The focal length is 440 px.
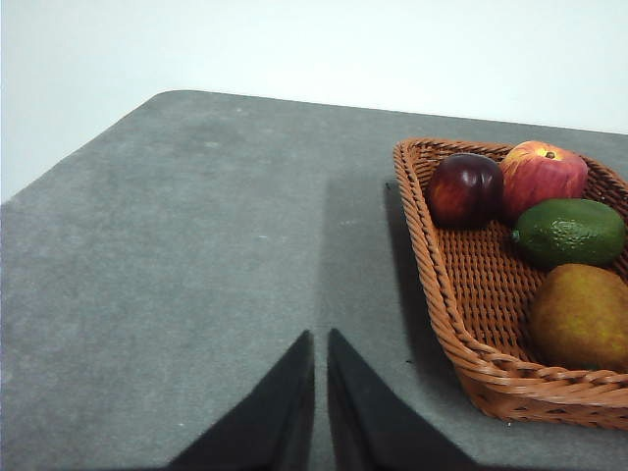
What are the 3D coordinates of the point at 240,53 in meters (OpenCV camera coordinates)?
(-0.122, -0.277, 0.677)

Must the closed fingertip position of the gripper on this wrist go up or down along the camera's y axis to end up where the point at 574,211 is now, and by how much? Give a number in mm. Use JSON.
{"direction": "up", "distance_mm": 48}

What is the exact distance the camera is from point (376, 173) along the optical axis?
50.9 centimetres

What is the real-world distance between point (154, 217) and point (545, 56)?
1.967 feet

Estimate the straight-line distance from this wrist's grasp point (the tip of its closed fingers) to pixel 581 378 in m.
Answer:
0.14

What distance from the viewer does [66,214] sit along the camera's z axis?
0.39 metres

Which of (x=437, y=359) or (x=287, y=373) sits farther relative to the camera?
(x=437, y=359)

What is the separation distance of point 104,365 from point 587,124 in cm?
75.8

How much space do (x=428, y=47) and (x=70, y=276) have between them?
0.57 m

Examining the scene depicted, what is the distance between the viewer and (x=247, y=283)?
327 mm

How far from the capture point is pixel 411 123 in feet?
2.22

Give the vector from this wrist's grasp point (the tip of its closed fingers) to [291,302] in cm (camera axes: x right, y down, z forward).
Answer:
(-2.2, 1.7, 19.0)

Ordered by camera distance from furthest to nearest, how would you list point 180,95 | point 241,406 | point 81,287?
point 180,95 → point 81,287 → point 241,406

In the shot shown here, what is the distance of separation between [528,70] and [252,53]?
1.362 feet

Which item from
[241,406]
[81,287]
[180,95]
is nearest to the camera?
[241,406]

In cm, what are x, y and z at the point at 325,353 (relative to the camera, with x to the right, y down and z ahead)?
(0.2, 7.3, 27.7)

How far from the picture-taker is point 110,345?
268 millimetres

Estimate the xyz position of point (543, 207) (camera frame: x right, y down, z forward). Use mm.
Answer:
(169, -22, 342)

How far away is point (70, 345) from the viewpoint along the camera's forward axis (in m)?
0.27

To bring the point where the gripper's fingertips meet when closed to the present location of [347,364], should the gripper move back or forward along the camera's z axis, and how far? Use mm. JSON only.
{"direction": "back", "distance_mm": 23}

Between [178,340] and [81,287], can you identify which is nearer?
[178,340]

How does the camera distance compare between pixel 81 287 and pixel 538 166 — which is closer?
pixel 81 287

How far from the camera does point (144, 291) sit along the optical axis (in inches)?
12.23

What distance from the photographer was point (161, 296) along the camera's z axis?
308 millimetres

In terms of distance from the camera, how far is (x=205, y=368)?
26.0 centimetres

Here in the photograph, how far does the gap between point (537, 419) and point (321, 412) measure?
11.8cm

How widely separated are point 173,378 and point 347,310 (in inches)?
4.75
